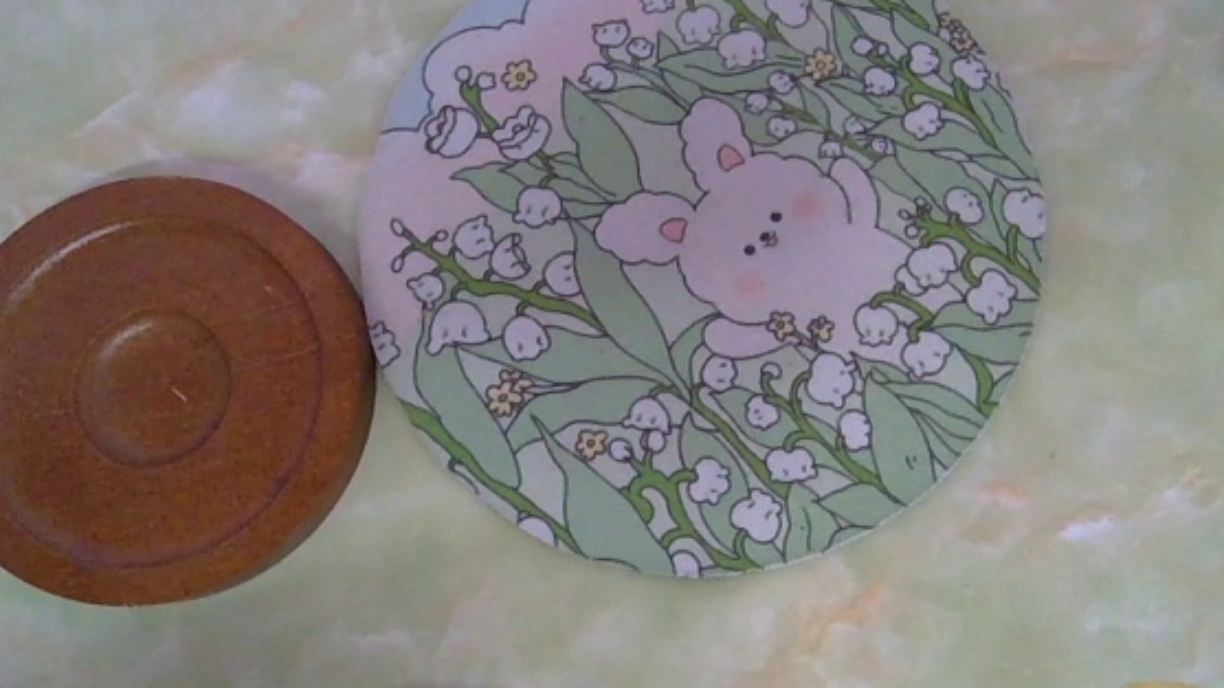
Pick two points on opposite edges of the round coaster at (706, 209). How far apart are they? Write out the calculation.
Physical size ≈ 17.8 cm
Edges: (459, 14), (945, 470)
Size in pixels = sqrt((945 - 459)^2 + (470 - 14)^2) = 666 px
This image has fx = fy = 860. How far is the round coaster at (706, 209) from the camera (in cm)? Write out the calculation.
Depth = focal length * physical size / size in pixels = 860 * 17.8 / 666 = 23.0 cm
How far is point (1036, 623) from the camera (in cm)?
21.0
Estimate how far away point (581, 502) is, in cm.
21.4
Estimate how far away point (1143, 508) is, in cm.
21.4
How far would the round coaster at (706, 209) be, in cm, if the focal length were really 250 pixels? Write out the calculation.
Depth = focal length * physical size / size in pixels = 250 * 17.8 / 666 = 6.7 cm
